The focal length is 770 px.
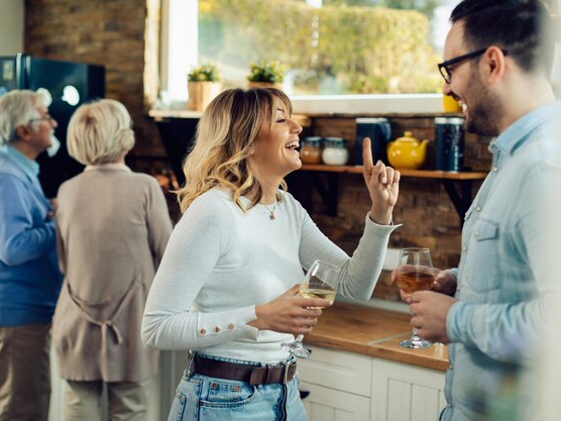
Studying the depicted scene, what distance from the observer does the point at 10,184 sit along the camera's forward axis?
114 inches

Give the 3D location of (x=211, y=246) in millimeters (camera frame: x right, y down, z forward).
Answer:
(-142, 75, 1589)

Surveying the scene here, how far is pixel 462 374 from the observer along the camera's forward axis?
1266 mm

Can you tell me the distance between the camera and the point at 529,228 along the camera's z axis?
2.56 feet

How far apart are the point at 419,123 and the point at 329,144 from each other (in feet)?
1.24

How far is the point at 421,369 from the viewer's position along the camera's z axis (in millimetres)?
2516

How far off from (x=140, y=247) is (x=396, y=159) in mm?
1041

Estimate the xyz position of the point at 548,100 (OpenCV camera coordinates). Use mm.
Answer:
(405, -166, 1167)

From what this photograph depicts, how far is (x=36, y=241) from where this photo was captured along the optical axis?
2912 mm

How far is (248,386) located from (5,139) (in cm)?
184

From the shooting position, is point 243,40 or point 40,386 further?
point 243,40

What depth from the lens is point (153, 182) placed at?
8.95 ft

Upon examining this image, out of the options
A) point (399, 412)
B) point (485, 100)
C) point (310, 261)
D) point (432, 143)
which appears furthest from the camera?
point (432, 143)

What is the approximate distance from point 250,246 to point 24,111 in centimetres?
180

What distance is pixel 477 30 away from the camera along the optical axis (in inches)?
47.4

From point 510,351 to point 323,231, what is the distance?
7.87ft

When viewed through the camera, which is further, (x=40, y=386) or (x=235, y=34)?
(x=235, y=34)

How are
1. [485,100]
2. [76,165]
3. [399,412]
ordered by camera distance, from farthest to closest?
[76,165], [399,412], [485,100]

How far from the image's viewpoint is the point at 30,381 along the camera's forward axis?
3.09m

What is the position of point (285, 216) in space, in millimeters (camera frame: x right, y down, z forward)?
(11, 14, 1801)

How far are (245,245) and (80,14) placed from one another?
9.79ft

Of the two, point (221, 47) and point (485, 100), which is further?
point (221, 47)

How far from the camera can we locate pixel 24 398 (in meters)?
3.09
